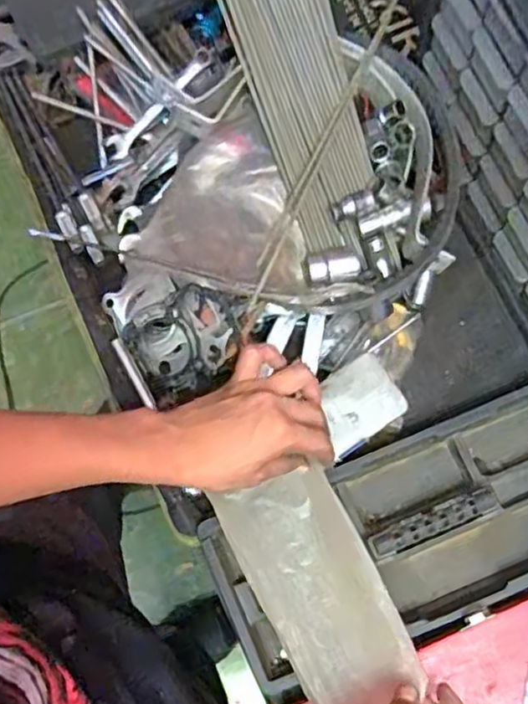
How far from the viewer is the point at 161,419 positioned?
1.541ft

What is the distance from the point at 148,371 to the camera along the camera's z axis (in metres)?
0.62

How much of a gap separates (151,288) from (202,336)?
0.221 ft

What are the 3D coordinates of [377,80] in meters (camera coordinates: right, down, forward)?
(0.104, -0.236, 0.626)

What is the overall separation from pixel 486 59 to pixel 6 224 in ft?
4.10

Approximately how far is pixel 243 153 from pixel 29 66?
0.28 metres

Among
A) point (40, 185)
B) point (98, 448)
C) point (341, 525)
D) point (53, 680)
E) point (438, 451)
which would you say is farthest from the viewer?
point (40, 185)

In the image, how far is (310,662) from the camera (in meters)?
0.47

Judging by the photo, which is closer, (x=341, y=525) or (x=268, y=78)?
(x=341, y=525)

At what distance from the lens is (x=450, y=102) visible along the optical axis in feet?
1.98

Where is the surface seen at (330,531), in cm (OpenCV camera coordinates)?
(5.7, 15.5, 52.0)

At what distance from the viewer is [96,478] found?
1.454 feet

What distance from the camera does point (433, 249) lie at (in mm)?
570

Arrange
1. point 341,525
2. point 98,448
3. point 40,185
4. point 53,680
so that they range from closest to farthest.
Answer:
1. point 53,680
2. point 98,448
3. point 341,525
4. point 40,185

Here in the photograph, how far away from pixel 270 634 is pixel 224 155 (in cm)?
43.0

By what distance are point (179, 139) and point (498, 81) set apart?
0.28m

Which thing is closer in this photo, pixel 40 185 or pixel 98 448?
pixel 98 448

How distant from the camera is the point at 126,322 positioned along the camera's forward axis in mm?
630

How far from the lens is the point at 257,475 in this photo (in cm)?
48.6

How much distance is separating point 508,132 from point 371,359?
0.21m

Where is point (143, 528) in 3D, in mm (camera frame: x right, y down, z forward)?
(-253, 378, 1298)

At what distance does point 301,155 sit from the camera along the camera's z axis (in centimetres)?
61.3
